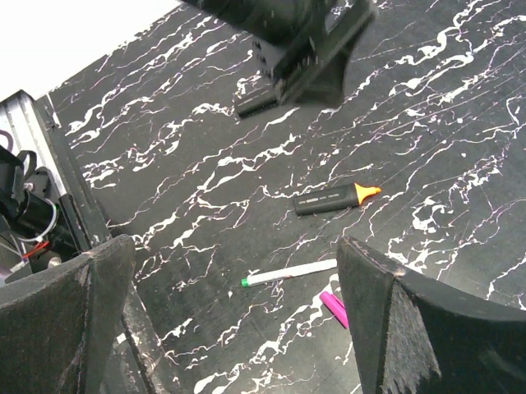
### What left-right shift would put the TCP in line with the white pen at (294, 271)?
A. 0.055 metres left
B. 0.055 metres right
B.

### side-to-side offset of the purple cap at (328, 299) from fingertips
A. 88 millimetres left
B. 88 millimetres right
B.

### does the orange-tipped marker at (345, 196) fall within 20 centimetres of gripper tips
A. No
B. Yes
A.

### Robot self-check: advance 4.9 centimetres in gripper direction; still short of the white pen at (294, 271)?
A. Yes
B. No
A.

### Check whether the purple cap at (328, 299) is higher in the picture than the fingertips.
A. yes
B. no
B.

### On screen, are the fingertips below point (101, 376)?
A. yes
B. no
B.

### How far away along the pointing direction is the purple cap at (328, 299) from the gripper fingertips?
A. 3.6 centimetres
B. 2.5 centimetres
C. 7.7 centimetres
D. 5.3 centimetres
C.

